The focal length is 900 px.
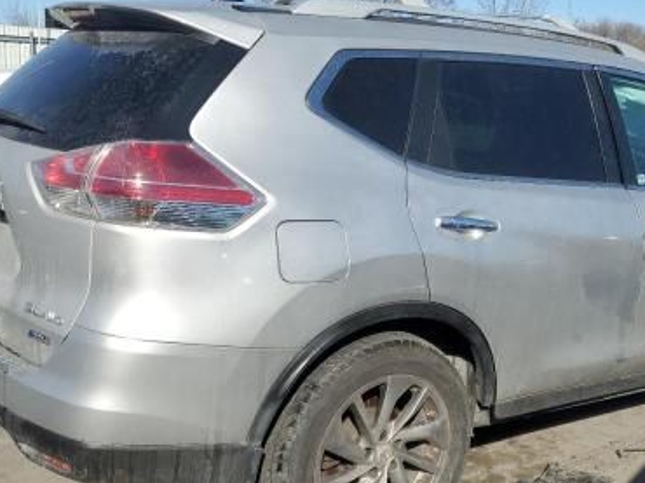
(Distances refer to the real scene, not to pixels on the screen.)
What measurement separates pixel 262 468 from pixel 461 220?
3.41 ft

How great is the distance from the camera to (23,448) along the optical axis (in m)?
2.80

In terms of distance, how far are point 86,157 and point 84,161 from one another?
1 centimetres

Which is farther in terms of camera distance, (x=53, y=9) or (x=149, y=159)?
(x=53, y=9)

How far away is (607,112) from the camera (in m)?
3.62

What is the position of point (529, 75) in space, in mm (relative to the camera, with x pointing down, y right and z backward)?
(-646, 804, -3457)

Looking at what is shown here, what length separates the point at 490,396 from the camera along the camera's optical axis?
3.30 m

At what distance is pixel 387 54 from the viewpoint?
3.09 m

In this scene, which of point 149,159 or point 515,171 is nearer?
point 149,159

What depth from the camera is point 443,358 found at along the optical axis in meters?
3.09

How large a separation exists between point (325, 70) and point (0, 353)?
1.36 m

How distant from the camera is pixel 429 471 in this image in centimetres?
317

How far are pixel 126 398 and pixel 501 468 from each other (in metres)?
1.97

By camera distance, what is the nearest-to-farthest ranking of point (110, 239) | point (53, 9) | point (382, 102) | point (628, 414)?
point (110, 239) < point (382, 102) < point (53, 9) < point (628, 414)

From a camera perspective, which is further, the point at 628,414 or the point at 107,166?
the point at 628,414

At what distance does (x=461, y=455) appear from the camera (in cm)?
323

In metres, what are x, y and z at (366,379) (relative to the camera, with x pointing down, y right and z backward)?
(0.45, 0.14, -2.89)

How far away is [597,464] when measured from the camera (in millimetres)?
3921

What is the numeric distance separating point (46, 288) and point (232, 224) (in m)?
0.62

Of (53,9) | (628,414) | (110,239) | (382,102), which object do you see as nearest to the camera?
(110,239)

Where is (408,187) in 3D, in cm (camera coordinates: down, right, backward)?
(-18, 28, -294)

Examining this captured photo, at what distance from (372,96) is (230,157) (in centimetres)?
62

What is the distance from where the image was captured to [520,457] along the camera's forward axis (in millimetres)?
4005
